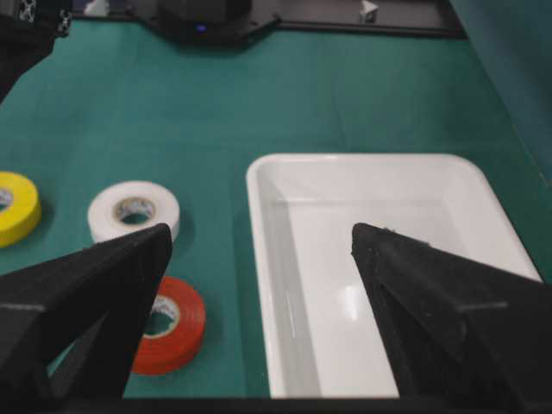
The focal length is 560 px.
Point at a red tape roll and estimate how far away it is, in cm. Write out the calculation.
Location: (164, 353)
Edges: (159, 373), (190, 286)
Size in the image = sqrt((190 - 159)^2 + (373 - 286)^2) = 92 px
Real size ≈ 6.8 cm
Distance = focal length * real size / size in the image = 560 * 6.8 / 92 = 41.4 cm
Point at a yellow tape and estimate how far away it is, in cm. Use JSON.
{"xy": [20, 213], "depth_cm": 46.0}
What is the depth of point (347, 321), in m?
0.435
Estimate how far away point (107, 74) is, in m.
0.644
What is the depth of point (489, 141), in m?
0.624
